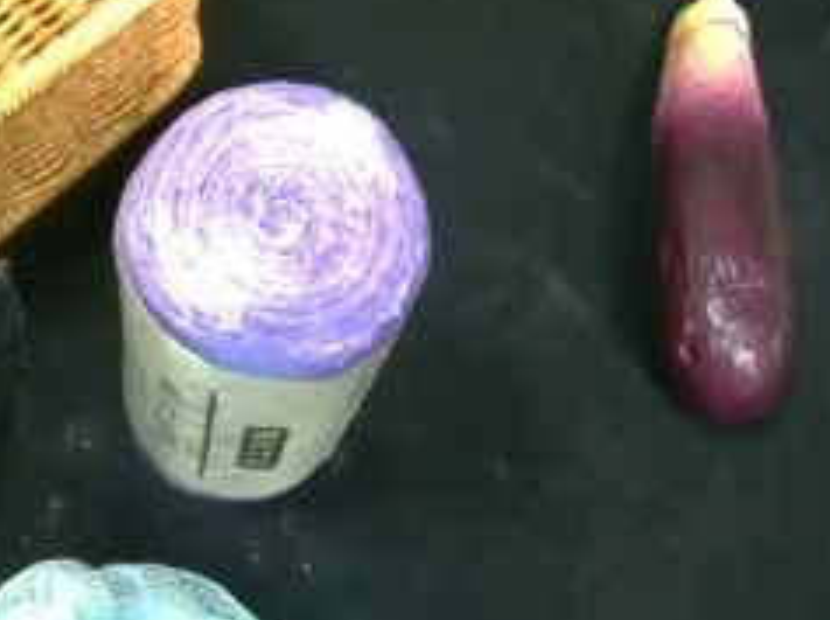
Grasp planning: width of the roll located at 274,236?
59 mm
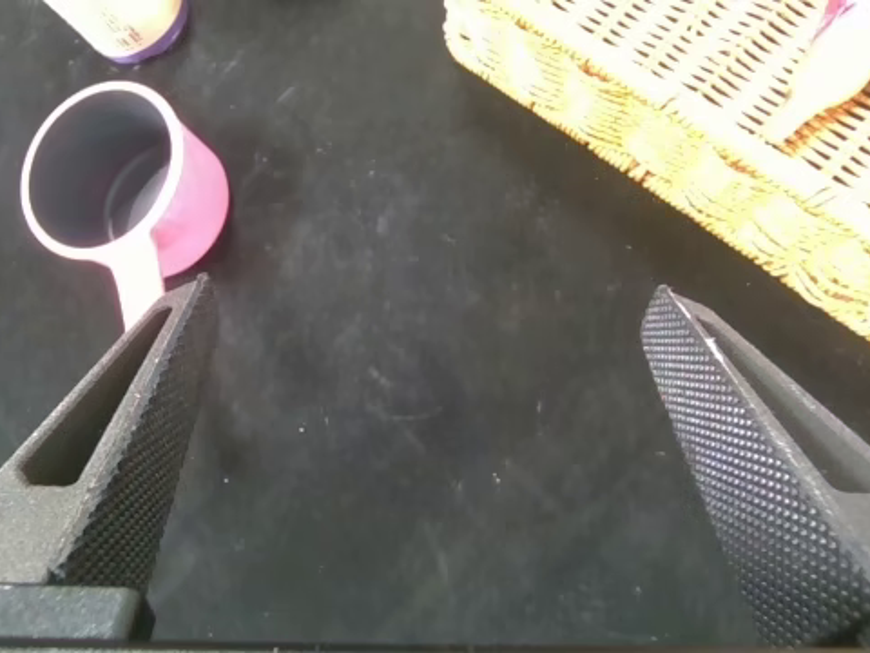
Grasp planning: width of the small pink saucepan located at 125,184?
97 mm
